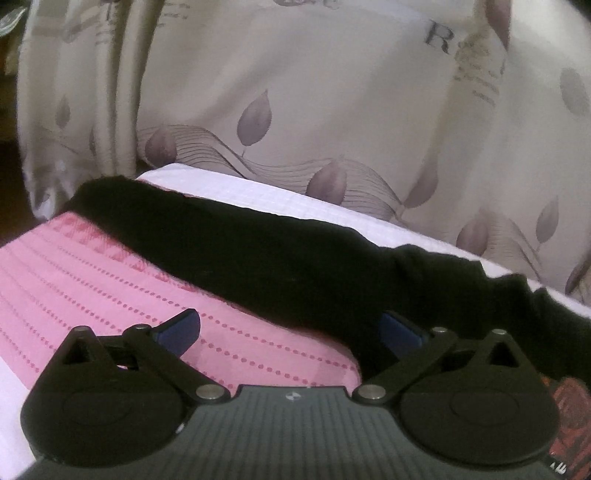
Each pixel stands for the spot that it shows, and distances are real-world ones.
The straight-line distance between the spot at pixel <231, 328> and the spot at pixel <78, 338> is 0.114 m.
From the spot at pixel <390, 232> to the spot at pixel <519, 175> it is 0.251 m.
The estimated depth of the spot at pixel <366, 365> from the camera is 0.169 m.
The vector from the spot at pixel <374, 115> to the spot at pixel <265, 324> has a length of 0.319 m.
The extra depth of the spot at pixel <390, 232> over the spot at pixel <78, 338> is 0.284 m.
The depth at the spot at pixel <519, 175> is 0.315 m.
